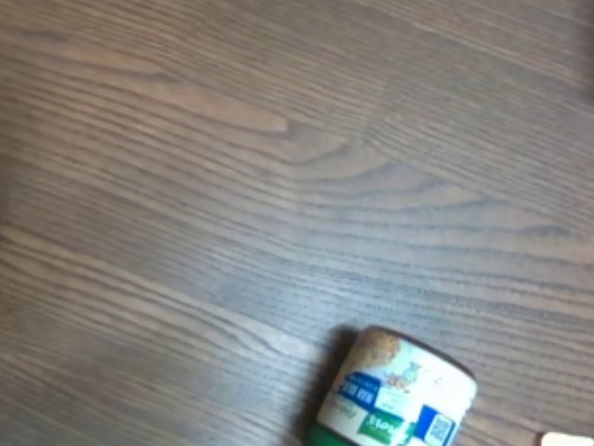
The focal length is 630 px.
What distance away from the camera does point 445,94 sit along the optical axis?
42.0 centimetres

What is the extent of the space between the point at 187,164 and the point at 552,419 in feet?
0.875

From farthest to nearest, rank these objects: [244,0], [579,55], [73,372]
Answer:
[579,55]
[244,0]
[73,372]

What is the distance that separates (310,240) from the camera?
1.270ft

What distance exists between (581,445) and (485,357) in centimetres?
7.3

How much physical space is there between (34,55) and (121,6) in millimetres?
62

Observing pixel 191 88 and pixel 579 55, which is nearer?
pixel 191 88

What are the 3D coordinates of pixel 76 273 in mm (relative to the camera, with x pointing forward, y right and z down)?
(356, -129, 29)

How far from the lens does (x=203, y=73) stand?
39.1cm

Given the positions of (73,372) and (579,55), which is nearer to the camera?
(73,372)

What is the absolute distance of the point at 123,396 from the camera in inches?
13.79

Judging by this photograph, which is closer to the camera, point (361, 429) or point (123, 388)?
point (361, 429)

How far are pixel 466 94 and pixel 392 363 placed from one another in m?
0.190

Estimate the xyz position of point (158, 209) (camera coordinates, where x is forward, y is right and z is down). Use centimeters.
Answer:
(37.2, -8.3, -0.8)

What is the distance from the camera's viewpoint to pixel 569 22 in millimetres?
445

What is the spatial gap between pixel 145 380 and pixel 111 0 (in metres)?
0.233

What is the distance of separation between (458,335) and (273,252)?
122mm

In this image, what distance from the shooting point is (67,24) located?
1.244 feet

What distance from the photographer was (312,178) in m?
0.394

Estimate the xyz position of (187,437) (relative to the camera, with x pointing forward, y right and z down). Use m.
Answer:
(0.354, -0.063, 0.123)

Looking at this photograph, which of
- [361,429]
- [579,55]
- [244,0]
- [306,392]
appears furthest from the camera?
[579,55]

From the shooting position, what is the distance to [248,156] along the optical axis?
1.273ft

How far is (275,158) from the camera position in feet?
1.283
